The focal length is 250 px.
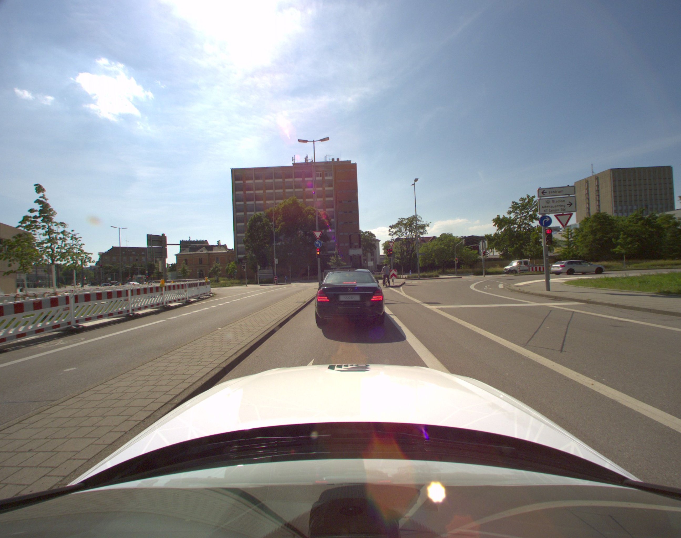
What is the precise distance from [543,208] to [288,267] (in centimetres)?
5363

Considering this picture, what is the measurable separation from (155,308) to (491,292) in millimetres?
17159

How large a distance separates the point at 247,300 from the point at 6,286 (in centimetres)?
3012

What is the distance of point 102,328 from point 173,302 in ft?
15.6

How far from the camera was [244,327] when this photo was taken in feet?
20.7

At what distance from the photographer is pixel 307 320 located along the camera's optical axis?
300 inches

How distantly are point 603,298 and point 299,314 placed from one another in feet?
37.7

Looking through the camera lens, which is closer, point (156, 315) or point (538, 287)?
point (156, 315)

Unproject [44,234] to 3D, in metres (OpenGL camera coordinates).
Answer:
(-13.92, 1.49, -11.78)

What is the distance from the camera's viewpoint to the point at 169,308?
39.7ft

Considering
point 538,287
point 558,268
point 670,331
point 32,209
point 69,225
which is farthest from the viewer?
point 558,268

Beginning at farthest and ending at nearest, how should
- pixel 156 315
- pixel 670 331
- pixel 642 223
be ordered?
pixel 642 223 > pixel 156 315 > pixel 670 331

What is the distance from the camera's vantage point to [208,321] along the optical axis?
7996 millimetres

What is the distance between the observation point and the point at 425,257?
2050 inches

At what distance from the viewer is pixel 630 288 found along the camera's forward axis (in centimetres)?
1120

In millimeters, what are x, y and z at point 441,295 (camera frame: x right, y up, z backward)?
(5107, -1481, -13567)

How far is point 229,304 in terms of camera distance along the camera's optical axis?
12541 millimetres

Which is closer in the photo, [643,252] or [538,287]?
[538,287]

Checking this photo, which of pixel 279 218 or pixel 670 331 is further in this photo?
pixel 279 218

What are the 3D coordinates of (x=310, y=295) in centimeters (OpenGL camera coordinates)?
(-183, -149, -1357)

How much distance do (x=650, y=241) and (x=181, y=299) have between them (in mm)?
87918

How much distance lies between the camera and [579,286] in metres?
13.6

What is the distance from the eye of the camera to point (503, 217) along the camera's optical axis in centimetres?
5361
